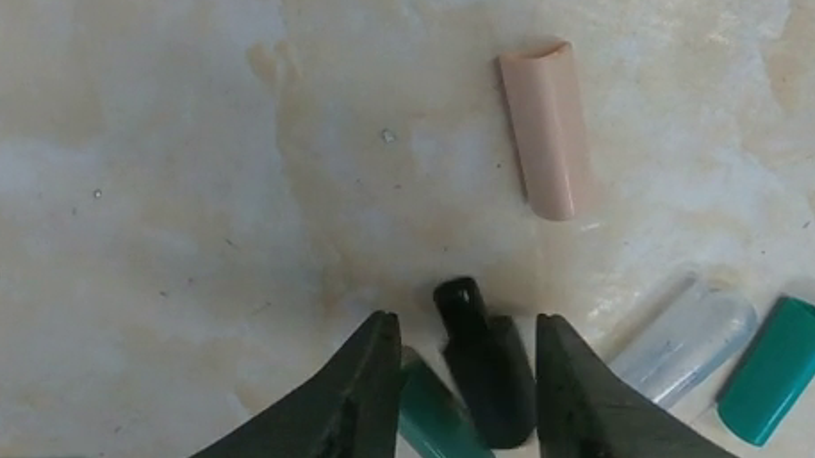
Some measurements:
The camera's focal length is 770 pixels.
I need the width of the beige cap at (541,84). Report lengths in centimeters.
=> 1.2
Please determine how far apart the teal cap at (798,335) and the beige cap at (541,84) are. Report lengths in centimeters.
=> 7.4
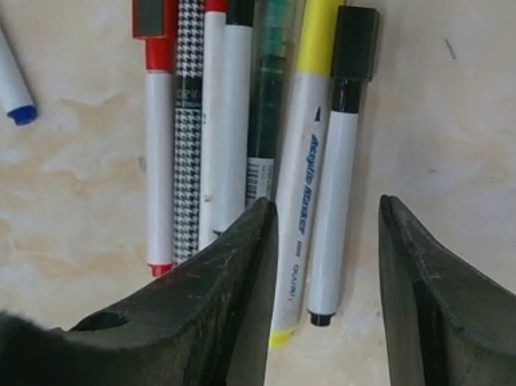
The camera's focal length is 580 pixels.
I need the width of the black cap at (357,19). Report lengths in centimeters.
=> 1.3
